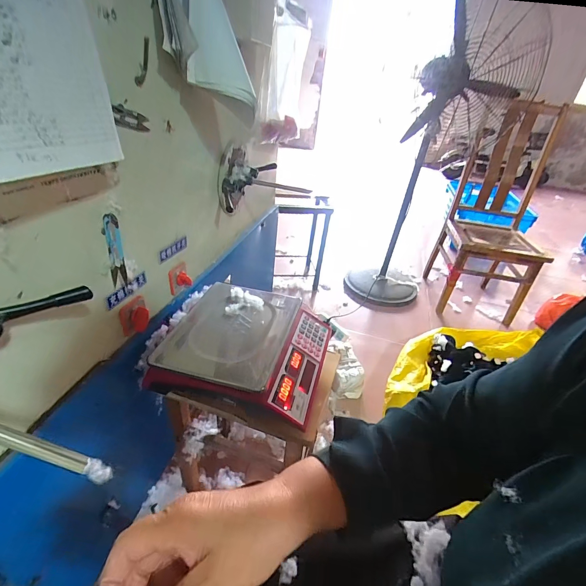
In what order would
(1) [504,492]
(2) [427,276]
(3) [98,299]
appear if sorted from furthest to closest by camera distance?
(2) [427,276] > (3) [98,299] > (1) [504,492]

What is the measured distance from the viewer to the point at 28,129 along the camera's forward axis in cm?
31.7

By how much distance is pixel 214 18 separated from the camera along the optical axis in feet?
1.661

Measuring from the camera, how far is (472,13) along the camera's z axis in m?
1.163

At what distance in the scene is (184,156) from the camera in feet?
2.141

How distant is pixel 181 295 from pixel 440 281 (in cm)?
177.1

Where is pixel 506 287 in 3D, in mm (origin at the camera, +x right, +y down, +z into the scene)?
(1329, -32, 2033)

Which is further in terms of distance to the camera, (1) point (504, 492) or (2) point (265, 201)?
(2) point (265, 201)

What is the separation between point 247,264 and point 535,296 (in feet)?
6.343

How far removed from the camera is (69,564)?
56.6 cm

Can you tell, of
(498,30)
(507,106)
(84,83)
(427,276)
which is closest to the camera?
(84,83)

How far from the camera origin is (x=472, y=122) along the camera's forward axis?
4.622ft

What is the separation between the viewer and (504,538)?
18.1 cm

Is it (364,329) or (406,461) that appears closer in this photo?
(406,461)

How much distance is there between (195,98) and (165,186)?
0.588ft

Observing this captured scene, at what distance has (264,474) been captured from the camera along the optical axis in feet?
2.883

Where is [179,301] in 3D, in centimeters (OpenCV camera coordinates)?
(-25.4, 1.8, 73.2)

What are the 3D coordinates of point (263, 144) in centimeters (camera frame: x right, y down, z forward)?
(-8.9, -44.1, 97.1)

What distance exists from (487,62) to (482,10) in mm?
167

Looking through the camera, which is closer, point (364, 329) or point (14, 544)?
point (14, 544)

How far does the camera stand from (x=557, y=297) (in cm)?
166.6

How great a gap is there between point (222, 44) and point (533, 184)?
1903mm

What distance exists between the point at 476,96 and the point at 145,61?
1.312 metres
